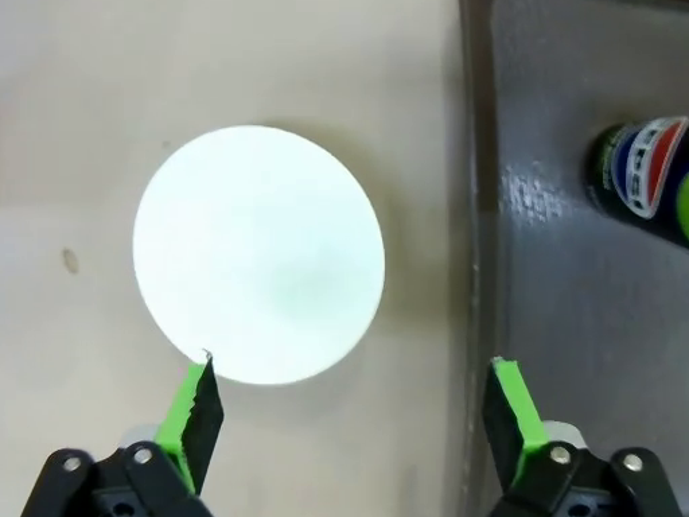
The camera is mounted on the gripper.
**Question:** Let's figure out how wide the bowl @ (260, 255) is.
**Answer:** 11.5 cm

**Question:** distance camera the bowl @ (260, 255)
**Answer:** 20.7 cm

